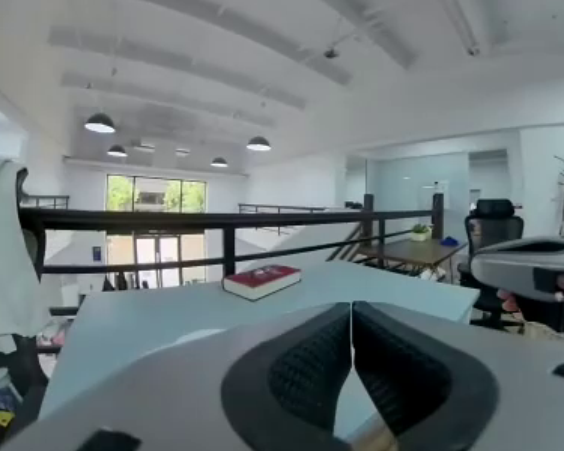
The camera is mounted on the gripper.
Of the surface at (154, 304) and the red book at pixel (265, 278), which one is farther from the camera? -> The red book at pixel (265, 278).
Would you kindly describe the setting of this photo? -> It is a bright, white indoor space with a high ceiling, hanging lamps, a dark railing and large windows.
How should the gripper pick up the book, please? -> Please grip it firmly across its closed covers so that it doesn't fall open.
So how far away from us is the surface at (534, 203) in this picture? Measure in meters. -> 1.71 metres.
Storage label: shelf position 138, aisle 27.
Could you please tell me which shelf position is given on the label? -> The label gives shelf position 138.
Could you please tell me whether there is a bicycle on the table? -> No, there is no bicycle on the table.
